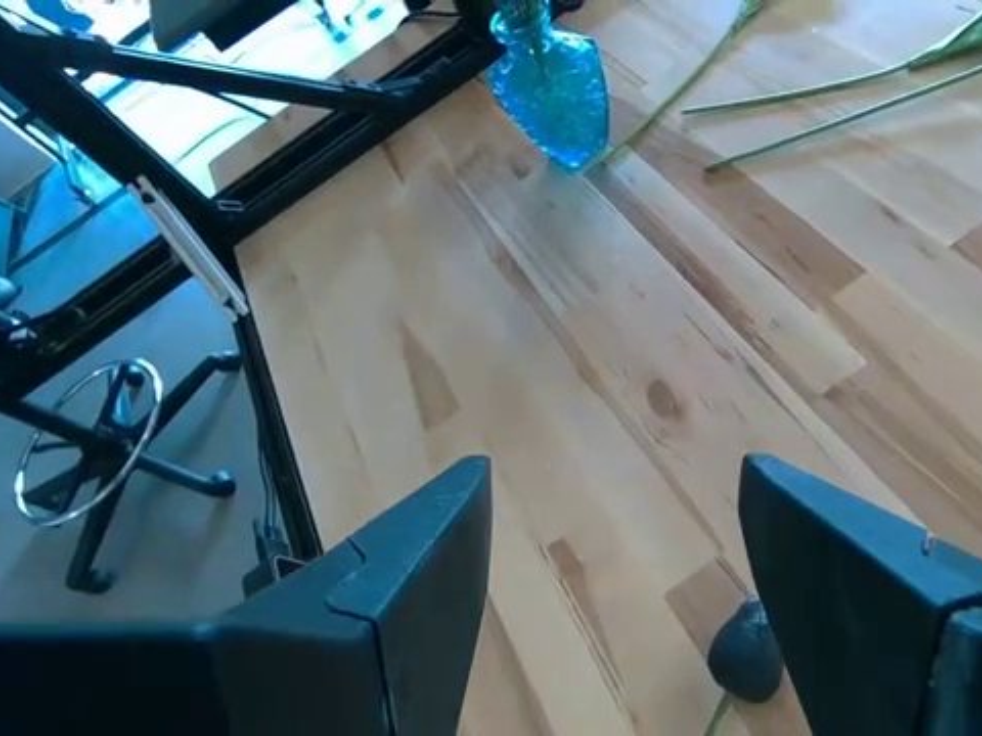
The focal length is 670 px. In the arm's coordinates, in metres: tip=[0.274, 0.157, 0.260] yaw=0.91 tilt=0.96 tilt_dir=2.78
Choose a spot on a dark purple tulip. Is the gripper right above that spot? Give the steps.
Dark purple tulip: at (743, 651)
Spot straight below the gripper: (798, 669)
Offset right in the picture ~ -0.021 m
Offset up in the picture ~ 0.006 m
Picture right, in the arm's axes = (cos(yaw), sin(yaw)) = (cos(0.91), sin(0.91)) = (0.614, 0.790)
Picture up, in the arm's axes = (-sin(yaw), cos(yaw)) = (-0.790, 0.614)
Move = offset right * picture right + offset up * picture up = -0.021 * (0.614, 0.790) + 0.006 * (-0.790, 0.614) = (-0.018, -0.013) m
New position = tip + move = (0.274, 0.157) + (-0.018, -0.013) = (0.256, 0.144) m
Distance to move = sqrt((-0.018)**2 + (-0.013)**2) = 0.022 m
Lined up (within 0.02 m)? 0.022 >= 0.02, so no
